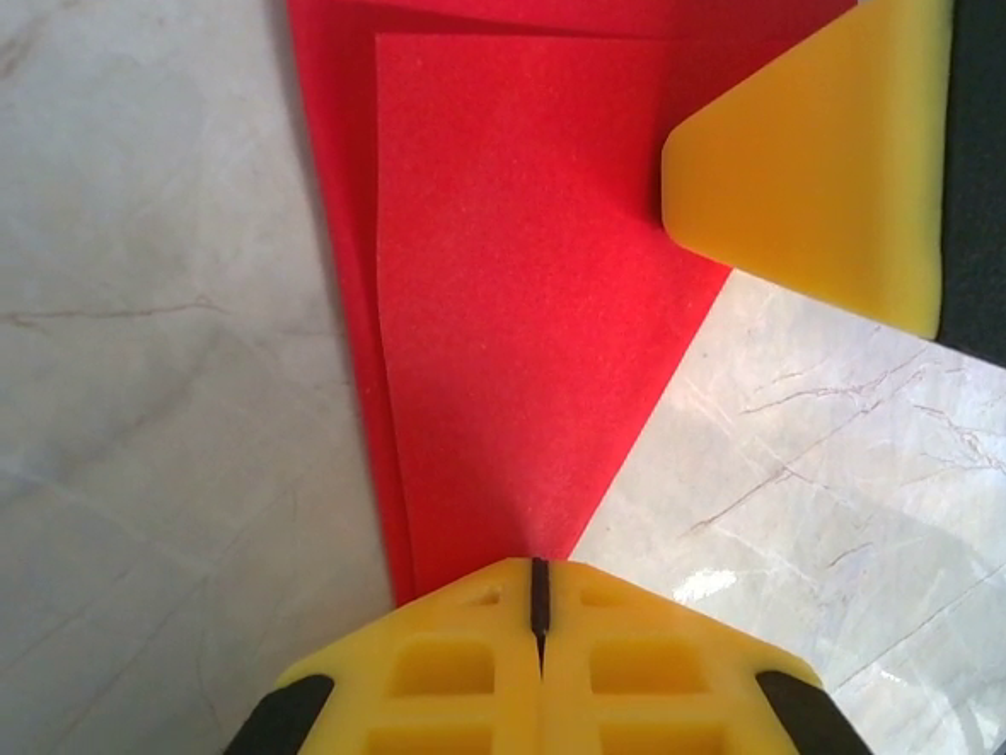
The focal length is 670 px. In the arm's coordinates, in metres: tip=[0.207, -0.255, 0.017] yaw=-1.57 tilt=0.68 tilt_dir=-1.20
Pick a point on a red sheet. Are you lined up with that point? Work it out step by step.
Red sheet: pixel (532, 312)
Going straight down, the gripper lands at: (527, 590)
Gap right in the image ≈ 0.000 m
Gap up in the image ≈ 0.041 m
Image right, in the arm's axes = (cos(yaw), sin(yaw)) = (cos(-1.57), sin(-1.57)) = (0.001, -1.000)
Image up, in the arm's axes = (-sin(yaw), cos(yaw)) = (1.000, 0.001)
Move = gap right * image right + gap up * image up = 0.000 * (0.001, -1.000) + 0.041 * (1.000, 0.001) = (0.041, 0.000) m
Goal = tip + move = (0.207, -0.255) + (0.041, 0.000) = (0.248, -0.255) m
Length of the move = sqrt(0.041^2 + 0.000^2) = 0.041 m
Lined up (within 0.02 m)? 0.041 >= 0.02, so no
